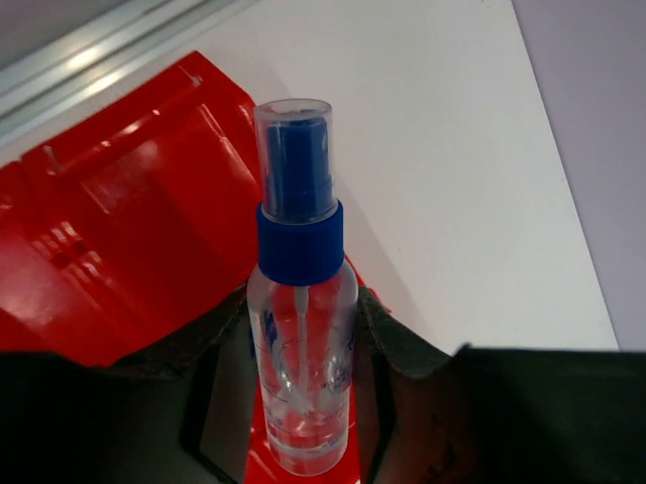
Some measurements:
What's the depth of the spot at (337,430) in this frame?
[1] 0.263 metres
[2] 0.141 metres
2
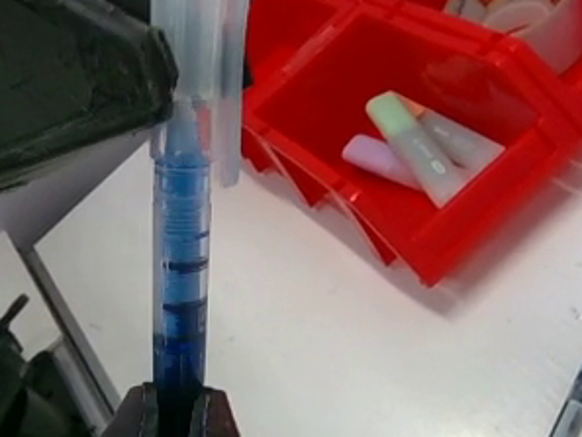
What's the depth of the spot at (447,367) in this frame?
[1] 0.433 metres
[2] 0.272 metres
1
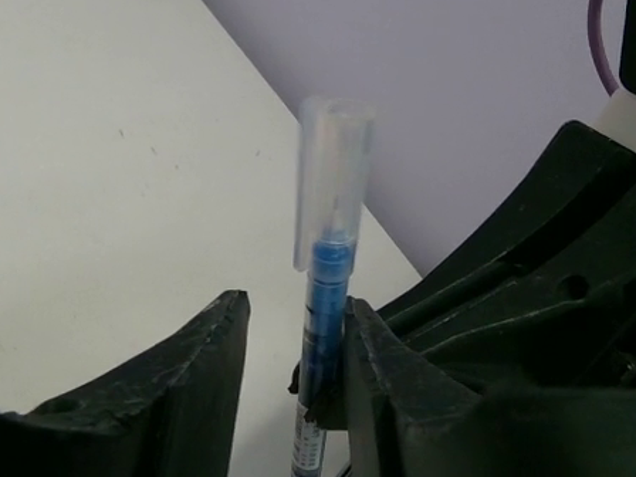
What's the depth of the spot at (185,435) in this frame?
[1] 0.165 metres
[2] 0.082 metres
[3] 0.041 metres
2
